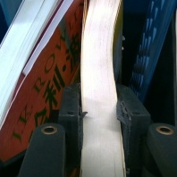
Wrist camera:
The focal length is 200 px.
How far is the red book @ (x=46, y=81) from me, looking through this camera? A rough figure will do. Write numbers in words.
four inches

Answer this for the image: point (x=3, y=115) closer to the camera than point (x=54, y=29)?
yes

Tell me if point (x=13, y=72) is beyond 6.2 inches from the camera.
no

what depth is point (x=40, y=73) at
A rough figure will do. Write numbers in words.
four inches

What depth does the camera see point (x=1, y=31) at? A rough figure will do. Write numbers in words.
five inches

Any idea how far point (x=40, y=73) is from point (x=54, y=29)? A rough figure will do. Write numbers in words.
one inch

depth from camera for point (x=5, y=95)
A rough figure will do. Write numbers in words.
four inches

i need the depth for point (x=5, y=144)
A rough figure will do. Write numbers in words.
three inches

